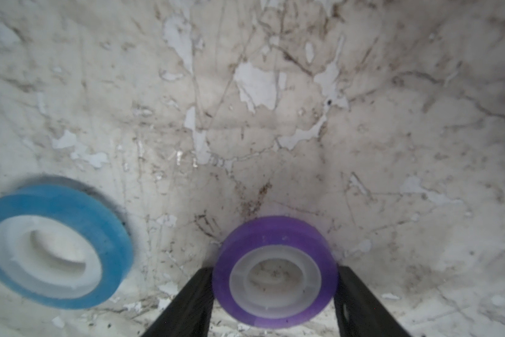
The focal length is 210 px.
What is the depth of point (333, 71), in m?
0.068
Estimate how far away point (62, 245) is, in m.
0.090
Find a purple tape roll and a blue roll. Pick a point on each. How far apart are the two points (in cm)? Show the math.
Purple tape roll: pixel (272, 297), depth ~ 9.4 cm
Blue roll: pixel (49, 210), depth ~ 7.5 cm
Difference across the image ~ 9.1 cm
Depth difference = 9.4 - 7.5 = 1.9 cm
Total distance = sqrt(difference across the image**2 + depth difference**2) = sqrt(9.1**2 + 1.9**2) = 9.3 cm
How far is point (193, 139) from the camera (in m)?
0.075
